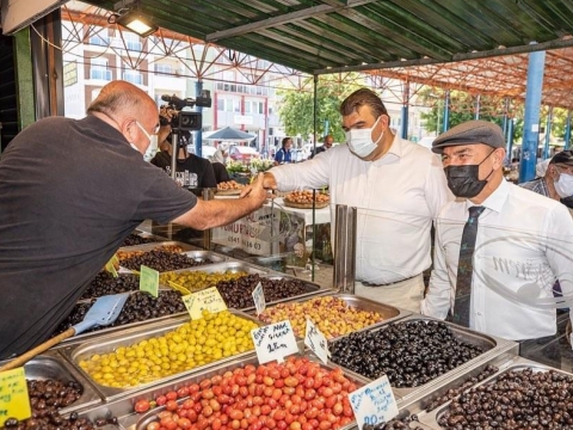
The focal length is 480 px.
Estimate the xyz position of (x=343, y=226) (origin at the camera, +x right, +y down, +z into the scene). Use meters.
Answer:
(0.35, 0.07, 2.99)

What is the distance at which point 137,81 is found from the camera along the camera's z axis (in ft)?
118

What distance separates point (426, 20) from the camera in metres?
2.94

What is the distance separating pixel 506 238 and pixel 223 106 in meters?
43.8

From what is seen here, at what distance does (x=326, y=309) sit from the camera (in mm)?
2824

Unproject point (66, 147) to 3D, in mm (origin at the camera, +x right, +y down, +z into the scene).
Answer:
(-876, -269, 1963)

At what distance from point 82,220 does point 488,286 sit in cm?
190

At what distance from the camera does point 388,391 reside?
1675mm

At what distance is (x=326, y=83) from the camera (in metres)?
26.6

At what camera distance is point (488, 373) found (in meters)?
2.05

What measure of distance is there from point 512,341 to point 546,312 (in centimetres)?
21

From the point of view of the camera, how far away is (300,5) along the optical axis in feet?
9.97

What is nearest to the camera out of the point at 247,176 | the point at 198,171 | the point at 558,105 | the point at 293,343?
the point at 293,343

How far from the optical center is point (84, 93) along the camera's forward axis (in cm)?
3522

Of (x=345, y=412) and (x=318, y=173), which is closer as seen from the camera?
(x=345, y=412)

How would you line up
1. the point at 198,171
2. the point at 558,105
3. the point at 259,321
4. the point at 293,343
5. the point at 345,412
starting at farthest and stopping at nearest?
the point at 558,105, the point at 198,171, the point at 259,321, the point at 293,343, the point at 345,412

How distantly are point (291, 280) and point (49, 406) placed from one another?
1911 millimetres

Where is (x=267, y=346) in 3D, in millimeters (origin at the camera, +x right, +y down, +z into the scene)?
(-79, 570, 2098)

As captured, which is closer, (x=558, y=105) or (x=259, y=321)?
(x=259, y=321)

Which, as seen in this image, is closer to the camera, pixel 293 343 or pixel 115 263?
pixel 293 343

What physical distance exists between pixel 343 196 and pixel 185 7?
5.53 feet

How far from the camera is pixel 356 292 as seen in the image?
3237 millimetres

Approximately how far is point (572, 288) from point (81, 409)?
2.12 meters
